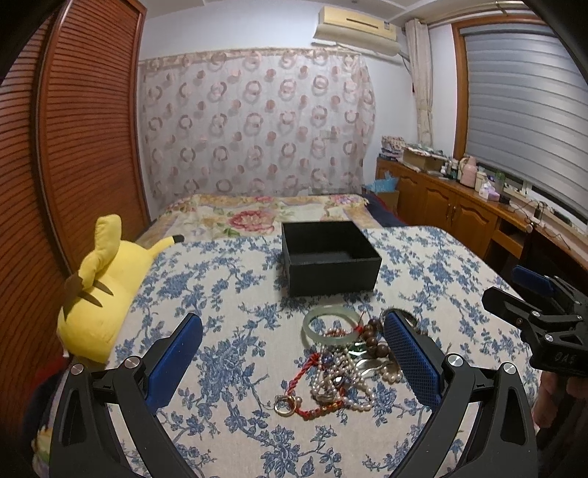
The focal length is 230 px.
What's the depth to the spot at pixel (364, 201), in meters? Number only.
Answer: 1.48
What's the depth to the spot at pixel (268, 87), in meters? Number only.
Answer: 1.67
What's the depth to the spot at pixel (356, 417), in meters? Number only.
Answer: 0.16
